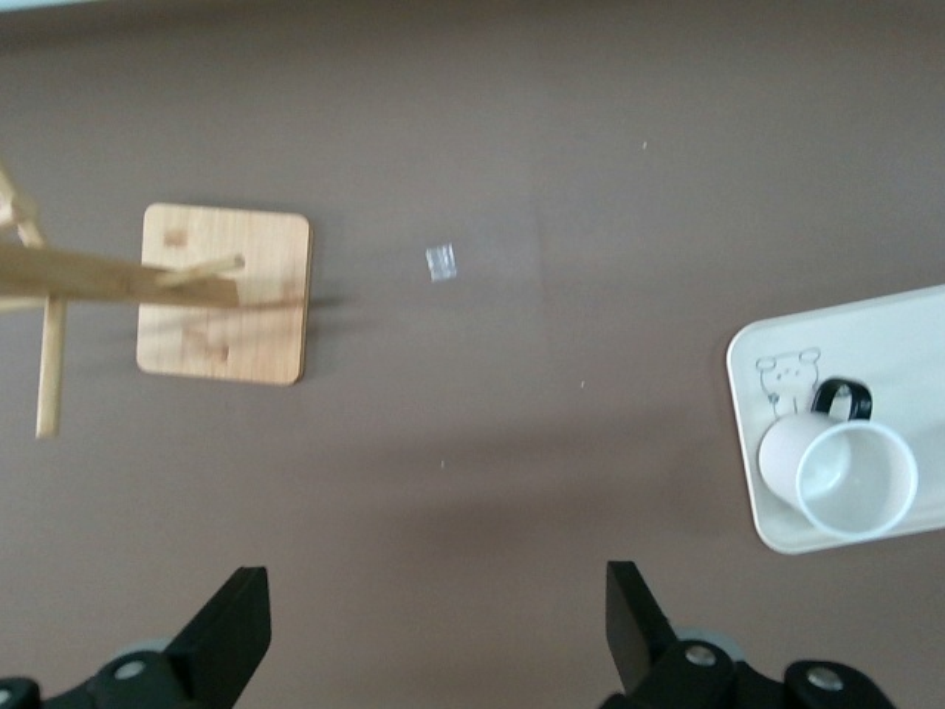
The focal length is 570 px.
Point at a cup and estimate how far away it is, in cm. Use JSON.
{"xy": [842, 473], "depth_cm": 53.4}
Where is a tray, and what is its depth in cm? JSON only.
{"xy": [768, 349], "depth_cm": 52.7}
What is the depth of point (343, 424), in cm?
55.2
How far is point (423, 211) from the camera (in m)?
0.54
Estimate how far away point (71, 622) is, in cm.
57.7
